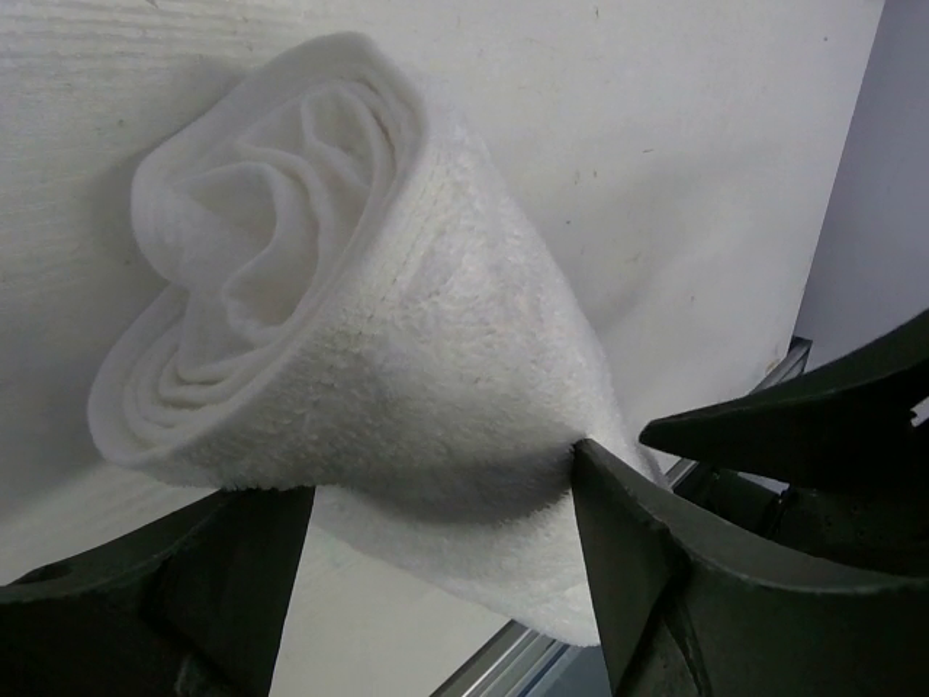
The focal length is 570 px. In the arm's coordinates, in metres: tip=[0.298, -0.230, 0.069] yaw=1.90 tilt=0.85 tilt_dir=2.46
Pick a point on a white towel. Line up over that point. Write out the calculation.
White towel: at (366, 327)
Where the gripper would land: (442, 446)
Gap right in the image ≈ -0.034 m
Gap up in the image ≈ 0.049 m
Image right, in the arm's axes = (cos(yaw), sin(yaw)) = (cos(1.90), sin(1.90)) = (-0.323, 0.946)
Image up, in the arm's axes = (-sin(yaw), cos(yaw)) = (-0.946, -0.323)
Move = gap right × image right + gap up × image up = -0.034 × (-0.323, 0.946) + 0.049 × (-0.946, -0.323) = (-0.035, -0.048) m
Goal = tip + move = (0.298, -0.230) + (-0.035, -0.048) = (0.263, -0.278) m
Distance to move = √((-0.035)² + (-0.048)²) = 0.059 m
Already lined up (within 0.02 m)? 0.059 ≥ 0.02, so no
